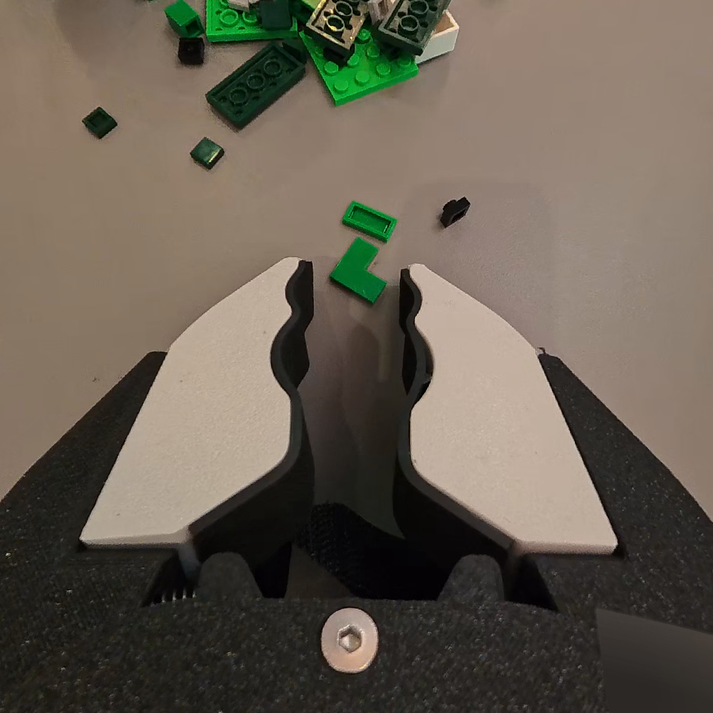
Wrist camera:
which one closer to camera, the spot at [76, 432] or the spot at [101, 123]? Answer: The spot at [76, 432].
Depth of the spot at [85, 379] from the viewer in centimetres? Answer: 14.3 centimetres.
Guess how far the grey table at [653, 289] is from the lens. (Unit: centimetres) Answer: 15.1 centimetres.
